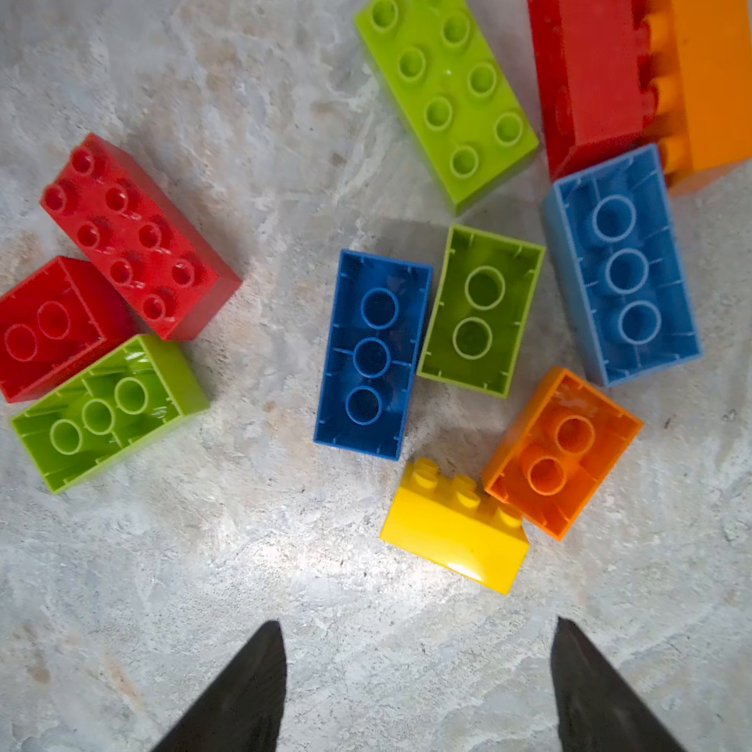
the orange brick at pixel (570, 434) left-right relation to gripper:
right
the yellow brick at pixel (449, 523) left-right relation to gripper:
right
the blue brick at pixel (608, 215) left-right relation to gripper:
right
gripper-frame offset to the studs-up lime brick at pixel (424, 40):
right by 2 mm / up by 122 mm / forward by 102 mm
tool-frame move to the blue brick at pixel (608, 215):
right by 63 mm / up by 76 mm / forward by 86 mm
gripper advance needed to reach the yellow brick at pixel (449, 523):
47 mm
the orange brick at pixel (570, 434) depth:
151 mm
